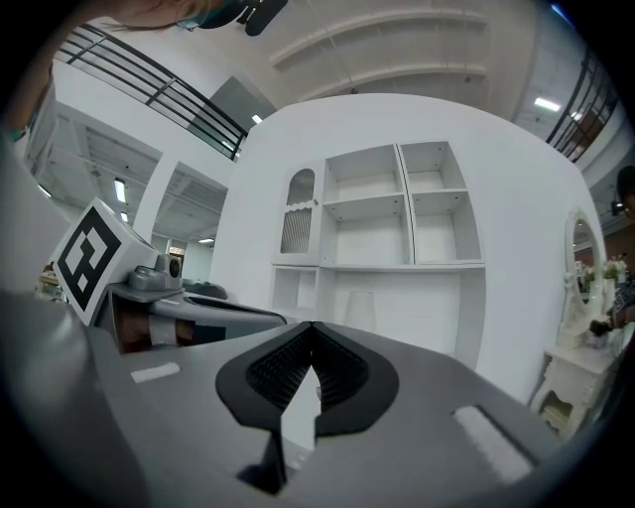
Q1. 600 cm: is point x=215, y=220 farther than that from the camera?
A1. No

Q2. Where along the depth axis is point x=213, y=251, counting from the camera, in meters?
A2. About 1.680 m

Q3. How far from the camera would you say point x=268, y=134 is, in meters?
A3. About 1.722 m

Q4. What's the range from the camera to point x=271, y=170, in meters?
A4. About 1.437 m

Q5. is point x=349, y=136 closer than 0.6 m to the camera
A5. No

